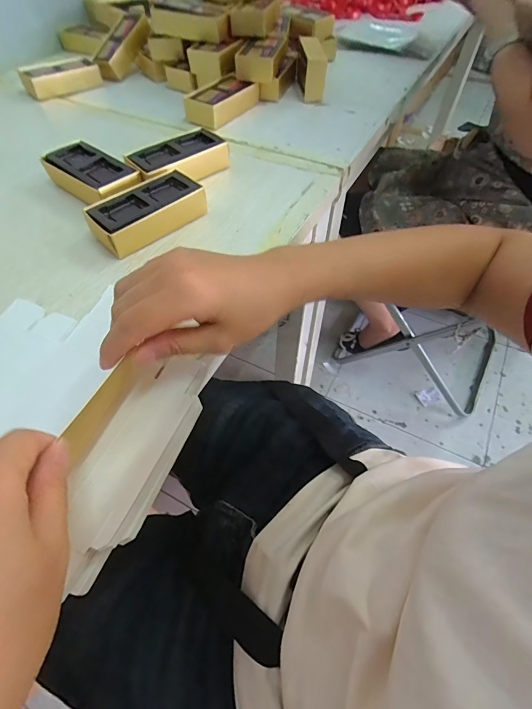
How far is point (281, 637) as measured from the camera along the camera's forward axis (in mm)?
261

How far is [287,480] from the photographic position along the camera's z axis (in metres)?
0.374

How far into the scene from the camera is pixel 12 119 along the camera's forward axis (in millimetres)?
569

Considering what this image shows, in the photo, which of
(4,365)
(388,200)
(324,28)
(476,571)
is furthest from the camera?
(388,200)

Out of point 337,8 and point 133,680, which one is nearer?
point 133,680

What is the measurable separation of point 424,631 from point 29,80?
2.772 ft

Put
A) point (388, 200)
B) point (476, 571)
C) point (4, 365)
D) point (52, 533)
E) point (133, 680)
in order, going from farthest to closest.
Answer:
point (388, 200), point (133, 680), point (4, 365), point (476, 571), point (52, 533)

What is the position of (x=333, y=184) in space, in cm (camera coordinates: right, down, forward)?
(8.3, -20.9, 45.0)

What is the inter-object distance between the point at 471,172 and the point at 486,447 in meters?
0.692

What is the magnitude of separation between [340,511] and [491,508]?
0.429 ft

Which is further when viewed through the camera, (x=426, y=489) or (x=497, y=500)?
(x=426, y=489)

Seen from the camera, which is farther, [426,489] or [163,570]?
[163,570]

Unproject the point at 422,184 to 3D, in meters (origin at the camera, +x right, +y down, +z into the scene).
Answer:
(0.344, -0.373, 0.804)

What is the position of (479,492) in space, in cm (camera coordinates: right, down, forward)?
(12.0, 7.8, 20.5)

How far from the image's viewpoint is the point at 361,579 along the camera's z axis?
244 millimetres

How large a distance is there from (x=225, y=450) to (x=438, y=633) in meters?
0.279

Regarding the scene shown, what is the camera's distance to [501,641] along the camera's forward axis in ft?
0.532

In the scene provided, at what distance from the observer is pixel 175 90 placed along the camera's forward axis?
0.618 meters

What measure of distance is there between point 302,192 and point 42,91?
1.618ft

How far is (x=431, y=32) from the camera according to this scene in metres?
0.887

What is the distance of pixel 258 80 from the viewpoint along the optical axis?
56.2cm

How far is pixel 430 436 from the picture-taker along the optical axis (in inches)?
40.28

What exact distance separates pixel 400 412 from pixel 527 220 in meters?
0.583
